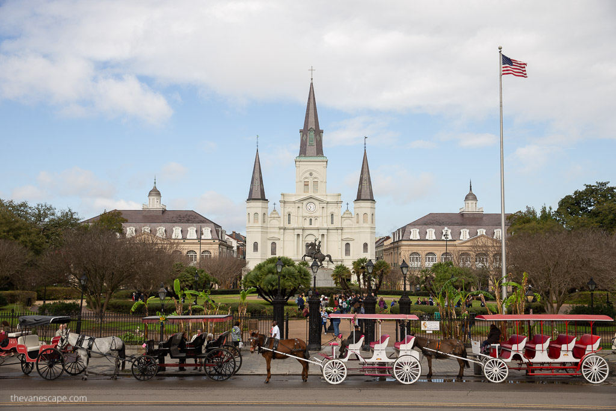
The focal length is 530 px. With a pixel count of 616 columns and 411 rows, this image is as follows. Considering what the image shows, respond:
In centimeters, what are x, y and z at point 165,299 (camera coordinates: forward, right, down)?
(4222, -1124, 746)

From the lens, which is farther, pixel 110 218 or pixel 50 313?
pixel 110 218

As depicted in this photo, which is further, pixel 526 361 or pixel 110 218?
pixel 110 218

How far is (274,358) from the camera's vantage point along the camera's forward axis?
1449 centimetres

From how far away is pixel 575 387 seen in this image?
534 inches

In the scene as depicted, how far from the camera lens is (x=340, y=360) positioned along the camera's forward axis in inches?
554

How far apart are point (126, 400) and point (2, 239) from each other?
38600 millimetres

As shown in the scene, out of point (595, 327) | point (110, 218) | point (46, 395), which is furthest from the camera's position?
point (110, 218)

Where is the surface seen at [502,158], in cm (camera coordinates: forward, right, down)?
(2430, 882, -213)

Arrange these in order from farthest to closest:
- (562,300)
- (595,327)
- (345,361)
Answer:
(562,300) → (595,327) → (345,361)

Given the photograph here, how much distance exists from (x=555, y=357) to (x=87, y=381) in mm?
12482

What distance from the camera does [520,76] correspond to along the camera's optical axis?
80.1 ft

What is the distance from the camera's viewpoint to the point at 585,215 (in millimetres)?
58031

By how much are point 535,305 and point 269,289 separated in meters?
18.5

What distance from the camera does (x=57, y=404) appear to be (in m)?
11.4

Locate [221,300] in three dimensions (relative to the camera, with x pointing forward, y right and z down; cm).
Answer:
(4603, -744, 819)

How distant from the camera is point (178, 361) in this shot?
57.1 ft

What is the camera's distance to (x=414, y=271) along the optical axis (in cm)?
7894

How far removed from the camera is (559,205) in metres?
63.2

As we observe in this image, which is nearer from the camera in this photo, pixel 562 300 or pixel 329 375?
pixel 329 375

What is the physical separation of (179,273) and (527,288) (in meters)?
28.0

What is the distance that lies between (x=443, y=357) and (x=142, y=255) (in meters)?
25.8

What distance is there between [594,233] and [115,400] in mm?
44356
